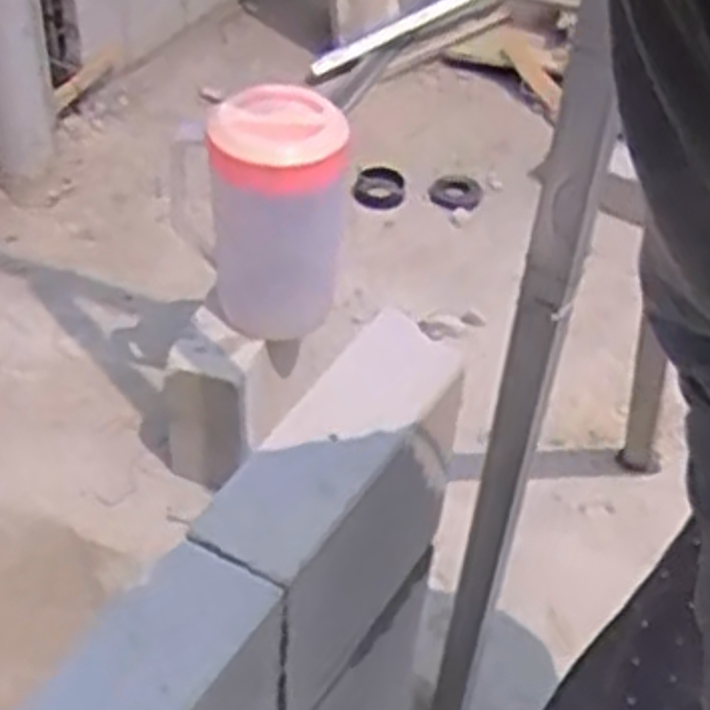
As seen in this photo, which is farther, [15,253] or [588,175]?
[15,253]

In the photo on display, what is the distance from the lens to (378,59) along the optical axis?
2570mm

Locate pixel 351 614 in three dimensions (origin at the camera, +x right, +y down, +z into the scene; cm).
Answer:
(-0.2, 18.7, 84.5)

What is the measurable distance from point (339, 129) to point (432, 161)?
0.910 meters

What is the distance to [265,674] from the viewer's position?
0.719 metres

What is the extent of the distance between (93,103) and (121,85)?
0.090 m

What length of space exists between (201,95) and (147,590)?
197.3 centimetres

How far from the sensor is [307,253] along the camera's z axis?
5.094 ft

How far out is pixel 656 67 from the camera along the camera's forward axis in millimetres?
322

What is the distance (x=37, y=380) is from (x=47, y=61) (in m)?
0.666

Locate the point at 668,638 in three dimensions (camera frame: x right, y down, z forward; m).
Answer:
(0.171, 0.154, 0.638)

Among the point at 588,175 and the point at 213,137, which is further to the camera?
the point at 213,137

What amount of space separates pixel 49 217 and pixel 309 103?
78.3 cm

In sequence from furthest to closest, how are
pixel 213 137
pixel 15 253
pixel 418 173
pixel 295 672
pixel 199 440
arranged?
1. pixel 418 173
2. pixel 15 253
3. pixel 199 440
4. pixel 213 137
5. pixel 295 672

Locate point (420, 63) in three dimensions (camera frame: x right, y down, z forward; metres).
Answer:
(0.138, -0.613, 2.616)

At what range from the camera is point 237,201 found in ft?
4.759

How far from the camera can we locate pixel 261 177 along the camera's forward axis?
4.313ft

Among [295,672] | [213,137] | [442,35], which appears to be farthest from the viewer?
[442,35]

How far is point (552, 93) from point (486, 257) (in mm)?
608

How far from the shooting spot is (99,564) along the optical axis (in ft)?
4.930

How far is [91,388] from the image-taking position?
176.1cm

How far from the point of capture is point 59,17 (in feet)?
7.192
